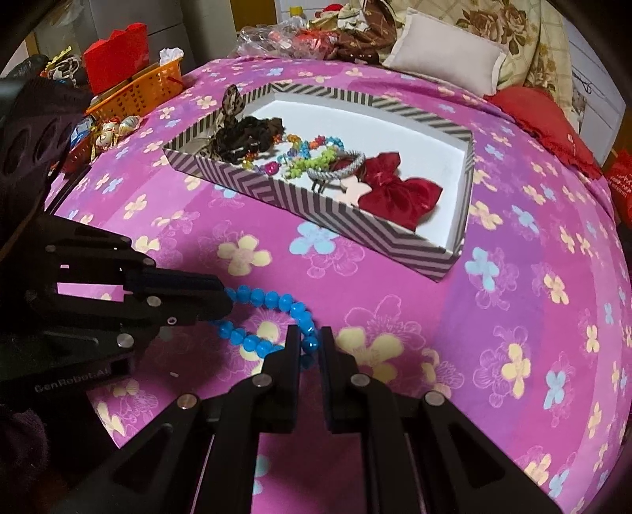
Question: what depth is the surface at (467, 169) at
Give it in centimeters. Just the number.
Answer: 19.0

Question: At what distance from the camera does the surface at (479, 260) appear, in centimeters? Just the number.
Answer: 16.6

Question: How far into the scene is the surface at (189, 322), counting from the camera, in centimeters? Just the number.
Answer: 10.9

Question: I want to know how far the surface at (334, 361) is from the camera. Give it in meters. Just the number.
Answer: 0.091

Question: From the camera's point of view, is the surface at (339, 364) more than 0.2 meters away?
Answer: Nope

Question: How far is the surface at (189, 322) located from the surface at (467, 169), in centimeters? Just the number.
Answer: 27.1

